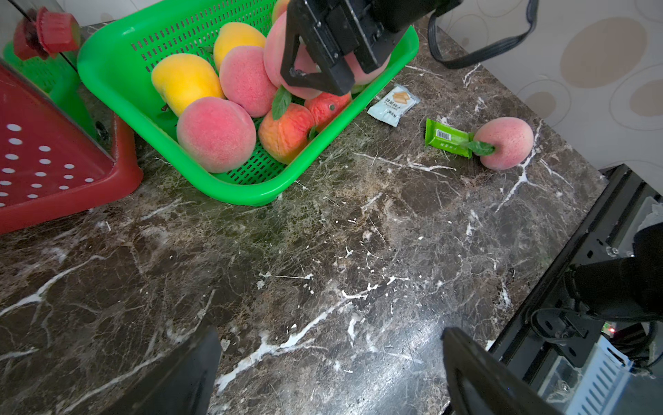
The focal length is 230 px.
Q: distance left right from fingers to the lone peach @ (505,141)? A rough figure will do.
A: 26 centimetres right or so.
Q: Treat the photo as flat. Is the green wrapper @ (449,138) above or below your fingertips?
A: In the photo, the green wrapper @ (449,138) is above the fingertips.
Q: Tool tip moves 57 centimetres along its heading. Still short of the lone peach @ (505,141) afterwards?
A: no
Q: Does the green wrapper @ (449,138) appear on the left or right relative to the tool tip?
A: Right!
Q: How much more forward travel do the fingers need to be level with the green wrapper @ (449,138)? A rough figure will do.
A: Approx. 33 centimetres.
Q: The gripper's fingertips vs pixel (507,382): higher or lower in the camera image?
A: The gripper's fingertips are higher in the camera image.
